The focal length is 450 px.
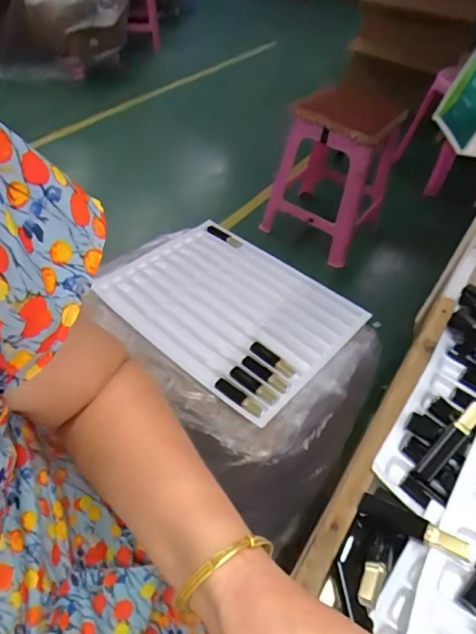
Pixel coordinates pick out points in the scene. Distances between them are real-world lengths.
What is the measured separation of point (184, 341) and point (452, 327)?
414 mm

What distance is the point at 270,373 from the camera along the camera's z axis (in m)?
0.72

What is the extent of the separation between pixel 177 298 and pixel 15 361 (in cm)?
60.8

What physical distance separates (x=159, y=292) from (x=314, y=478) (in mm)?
424

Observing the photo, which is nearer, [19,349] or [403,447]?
[19,349]

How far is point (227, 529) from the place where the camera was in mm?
241

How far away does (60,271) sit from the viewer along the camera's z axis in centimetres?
22.8

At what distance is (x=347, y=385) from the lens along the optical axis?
727 millimetres

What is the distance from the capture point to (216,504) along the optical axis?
0.25 metres

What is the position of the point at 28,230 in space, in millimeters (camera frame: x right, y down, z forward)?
(-97, -40, 208)

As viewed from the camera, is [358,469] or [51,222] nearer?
[51,222]

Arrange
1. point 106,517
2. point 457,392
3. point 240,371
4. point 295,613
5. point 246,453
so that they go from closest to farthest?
point 295,613 < point 106,517 < point 457,392 < point 246,453 < point 240,371

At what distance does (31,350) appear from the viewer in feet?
0.73

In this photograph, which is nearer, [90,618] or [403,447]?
[90,618]

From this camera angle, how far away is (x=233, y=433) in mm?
632

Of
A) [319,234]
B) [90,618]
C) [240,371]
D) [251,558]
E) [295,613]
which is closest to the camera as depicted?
[295,613]

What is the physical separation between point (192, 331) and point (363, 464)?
0.44 m

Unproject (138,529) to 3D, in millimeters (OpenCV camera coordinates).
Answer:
(-63, 134, 282)

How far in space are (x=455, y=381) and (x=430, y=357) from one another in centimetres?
3.9

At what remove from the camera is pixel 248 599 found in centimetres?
20.7

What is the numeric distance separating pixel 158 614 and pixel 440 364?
14.85 inches

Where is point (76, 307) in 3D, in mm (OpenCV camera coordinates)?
(-86, -5, 239)

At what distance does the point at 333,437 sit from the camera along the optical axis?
0.75 meters
